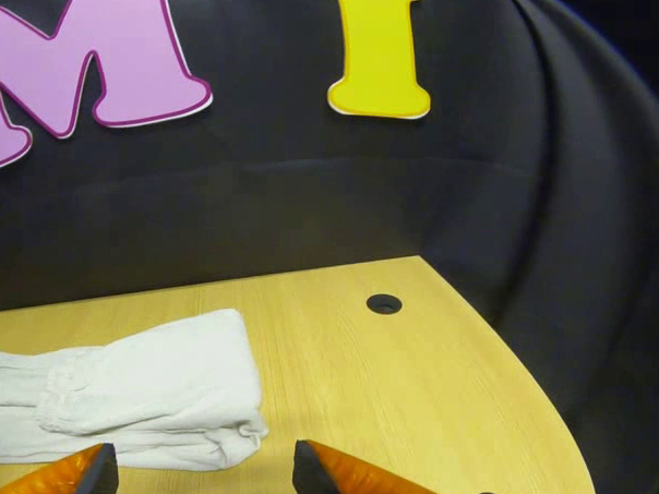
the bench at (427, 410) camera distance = 360 mm
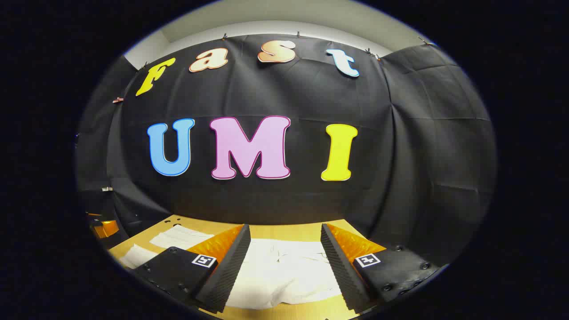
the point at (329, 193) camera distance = 698 mm
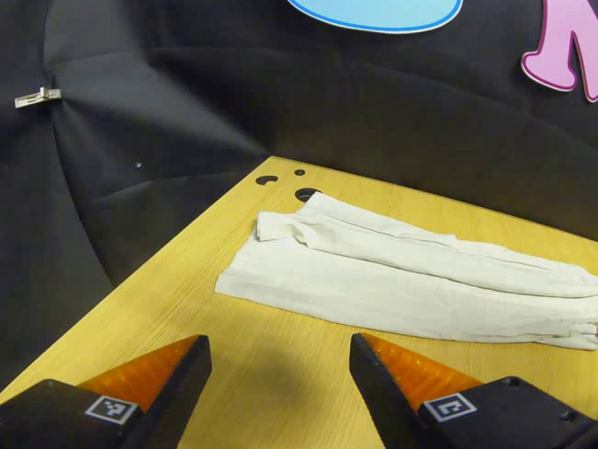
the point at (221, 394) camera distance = 224 mm
